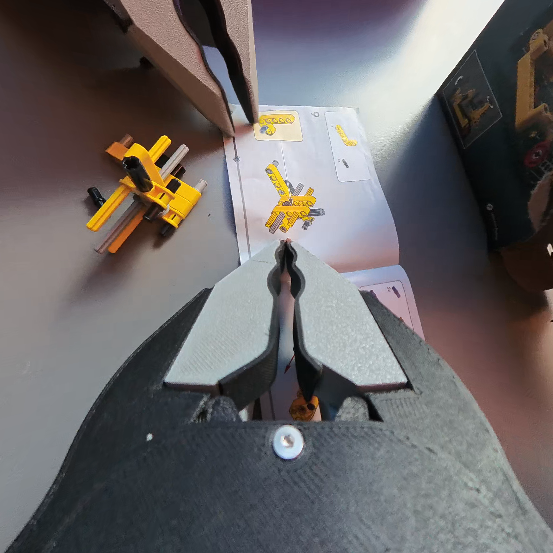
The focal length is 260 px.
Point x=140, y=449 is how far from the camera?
Somewhere near 5.1 centimeters.
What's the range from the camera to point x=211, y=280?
The depth is 14.4 centimeters.
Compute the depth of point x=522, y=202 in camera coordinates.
I'd say 15.1 centimeters.
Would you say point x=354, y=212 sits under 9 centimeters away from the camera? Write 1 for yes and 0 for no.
0
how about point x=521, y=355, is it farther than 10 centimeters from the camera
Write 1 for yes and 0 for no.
1
